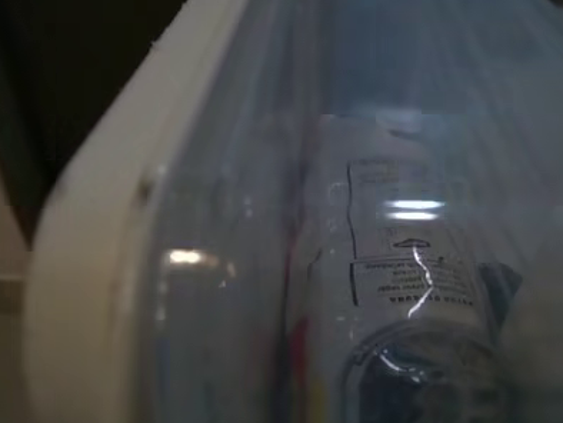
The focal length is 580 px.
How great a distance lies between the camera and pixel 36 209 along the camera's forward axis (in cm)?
105.0

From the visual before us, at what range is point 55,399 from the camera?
0.269ft

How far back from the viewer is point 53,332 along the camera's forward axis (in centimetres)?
8.1

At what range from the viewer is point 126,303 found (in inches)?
3.12

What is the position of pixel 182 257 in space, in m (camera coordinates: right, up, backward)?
(-0.015, -0.007, -0.092)

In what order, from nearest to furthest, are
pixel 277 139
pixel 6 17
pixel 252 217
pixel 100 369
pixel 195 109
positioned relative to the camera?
pixel 100 369, pixel 195 109, pixel 252 217, pixel 277 139, pixel 6 17

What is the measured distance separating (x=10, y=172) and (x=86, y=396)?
991 millimetres

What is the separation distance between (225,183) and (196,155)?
14 mm

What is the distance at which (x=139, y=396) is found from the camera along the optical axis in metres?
0.082

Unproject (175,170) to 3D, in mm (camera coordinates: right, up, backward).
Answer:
(-16, 6, -90)

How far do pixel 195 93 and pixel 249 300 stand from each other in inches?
1.72

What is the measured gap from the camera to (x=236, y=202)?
116mm

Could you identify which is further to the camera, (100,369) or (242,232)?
(242,232)

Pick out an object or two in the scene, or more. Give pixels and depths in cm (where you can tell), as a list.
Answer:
- white lid (166, 199): 8.7 cm
- clear plastic container (473, 242)

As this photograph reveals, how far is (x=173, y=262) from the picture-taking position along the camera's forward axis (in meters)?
0.089

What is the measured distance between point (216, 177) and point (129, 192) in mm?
23

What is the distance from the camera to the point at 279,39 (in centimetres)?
16.1

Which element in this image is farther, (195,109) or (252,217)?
(252,217)
